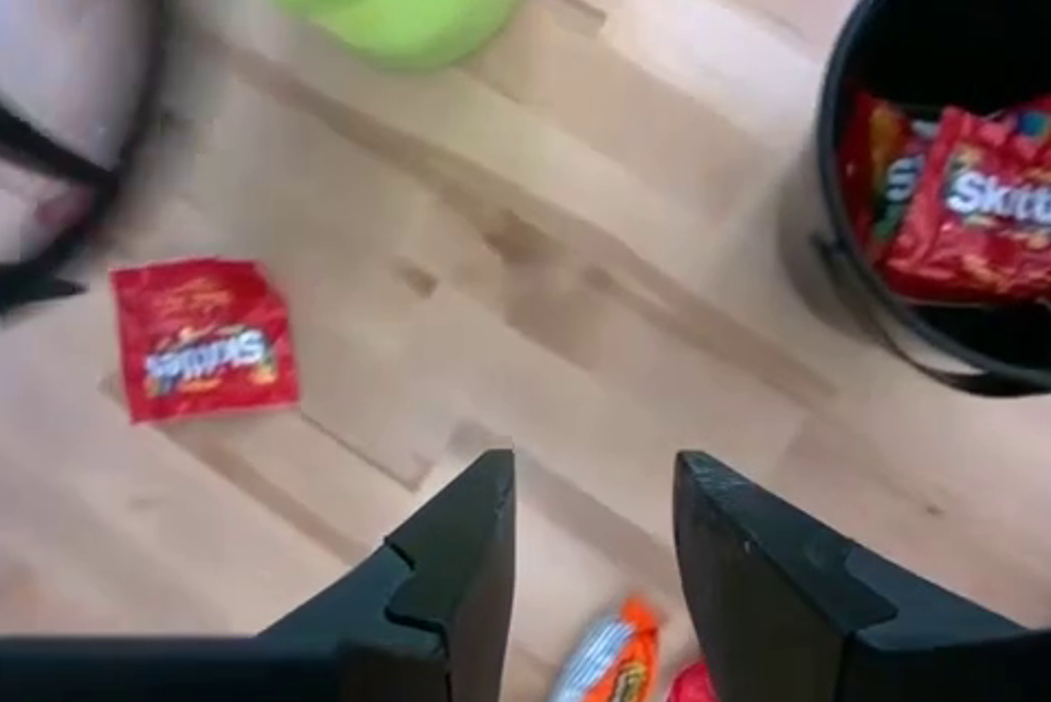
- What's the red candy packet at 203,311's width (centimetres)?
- 8.2 centimetres, roughly.
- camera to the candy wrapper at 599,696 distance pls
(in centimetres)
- The depth is 30.2 centimetres.
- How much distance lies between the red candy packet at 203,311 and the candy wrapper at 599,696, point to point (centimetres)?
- About 24.6 centimetres, straight-line.
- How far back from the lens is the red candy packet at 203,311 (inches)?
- 12.9 inches.
